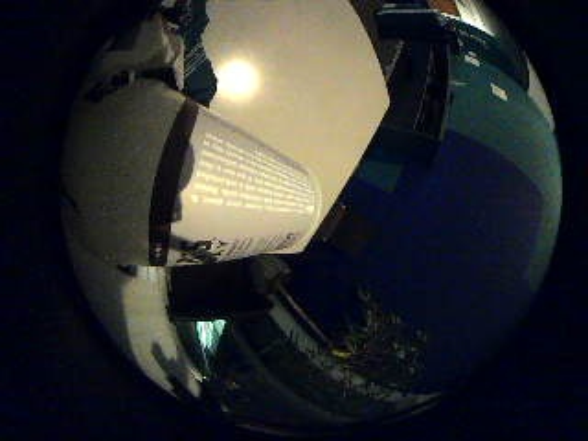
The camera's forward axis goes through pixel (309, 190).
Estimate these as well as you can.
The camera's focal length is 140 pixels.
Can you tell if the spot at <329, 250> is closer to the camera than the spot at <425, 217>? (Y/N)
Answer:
N
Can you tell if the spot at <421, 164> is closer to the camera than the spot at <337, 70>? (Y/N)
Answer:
N
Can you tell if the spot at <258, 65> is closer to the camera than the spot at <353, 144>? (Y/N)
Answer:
Y
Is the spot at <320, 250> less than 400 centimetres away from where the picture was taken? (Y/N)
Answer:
Y
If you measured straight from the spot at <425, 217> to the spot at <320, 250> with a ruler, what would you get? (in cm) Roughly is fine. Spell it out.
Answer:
one hundred thirty-nine centimetres
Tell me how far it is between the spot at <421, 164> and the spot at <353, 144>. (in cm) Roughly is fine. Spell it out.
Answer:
one hundred nineteen centimetres
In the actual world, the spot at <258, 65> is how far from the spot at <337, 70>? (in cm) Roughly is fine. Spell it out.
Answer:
twenty-three centimetres
